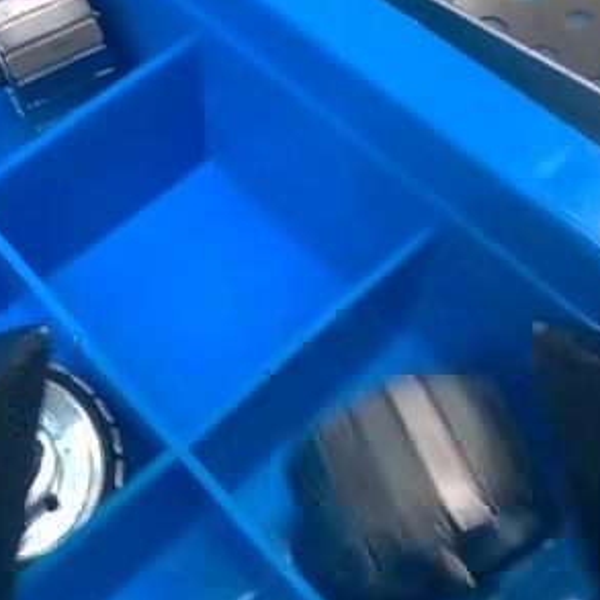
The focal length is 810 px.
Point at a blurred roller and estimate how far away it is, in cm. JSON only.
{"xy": [422, 482], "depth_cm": 10.7}
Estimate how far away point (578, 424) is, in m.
0.090
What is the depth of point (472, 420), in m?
0.112
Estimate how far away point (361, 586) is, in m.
0.112
